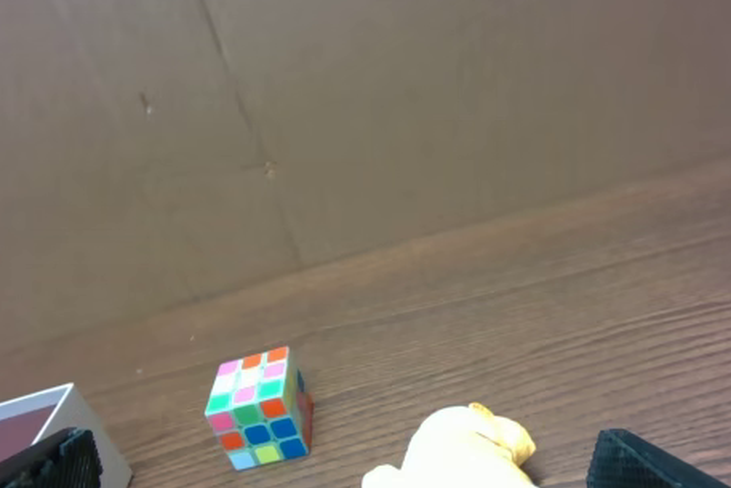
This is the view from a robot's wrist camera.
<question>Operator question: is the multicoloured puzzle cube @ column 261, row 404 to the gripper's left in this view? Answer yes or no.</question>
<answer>Yes</answer>
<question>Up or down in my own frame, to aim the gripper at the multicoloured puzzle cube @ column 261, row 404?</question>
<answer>The gripper should go down.</answer>
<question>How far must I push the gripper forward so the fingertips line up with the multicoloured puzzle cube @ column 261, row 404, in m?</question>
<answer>I'd say 0.200 m.</answer>
